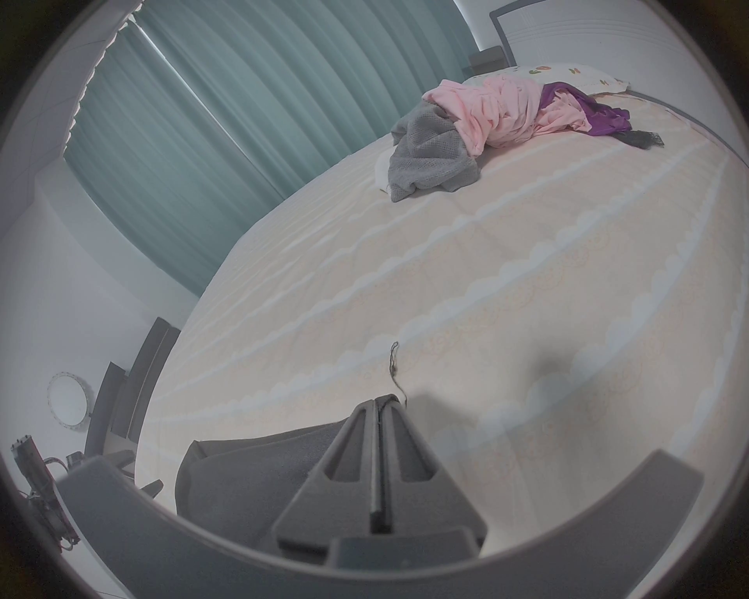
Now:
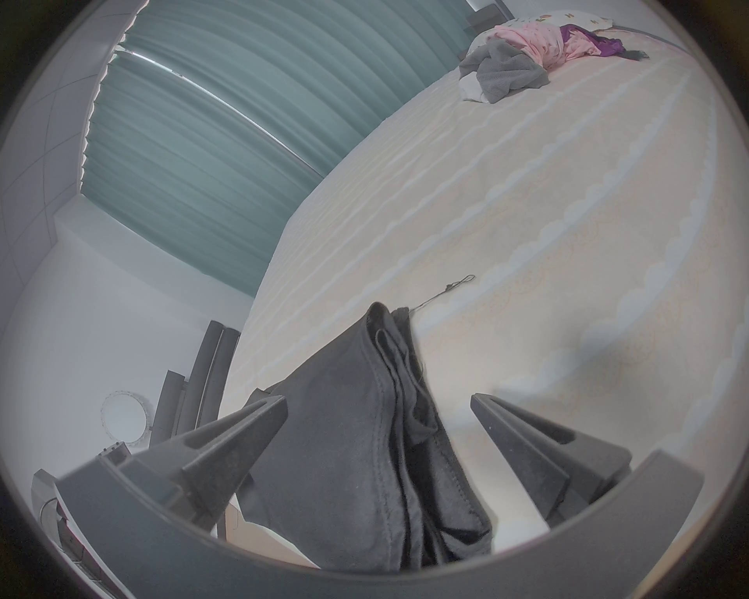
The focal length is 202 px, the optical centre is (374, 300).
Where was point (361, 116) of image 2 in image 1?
[331, 142]
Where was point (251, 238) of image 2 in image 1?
[207, 242]
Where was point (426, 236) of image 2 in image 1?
[234, 397]
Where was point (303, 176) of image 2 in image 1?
[265, 193]
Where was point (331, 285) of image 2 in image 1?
[200, 382]
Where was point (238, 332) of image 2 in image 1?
[182, 334]
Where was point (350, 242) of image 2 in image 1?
[221, 343]
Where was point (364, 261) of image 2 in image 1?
[214, 379]
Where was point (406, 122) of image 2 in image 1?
[342, 178]
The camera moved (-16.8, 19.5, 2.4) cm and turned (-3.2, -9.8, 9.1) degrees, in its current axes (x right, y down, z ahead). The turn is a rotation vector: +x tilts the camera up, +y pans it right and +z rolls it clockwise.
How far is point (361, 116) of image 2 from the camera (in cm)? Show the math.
In image 1: (331, 142)
Lens distortion: too large to triangulate
Depth by eye: about 106.5 cm
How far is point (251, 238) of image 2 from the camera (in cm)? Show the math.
In image 1: (207, 242)
Lens distortion: too large to triangulate
Depth by eye: about 169.4 cm
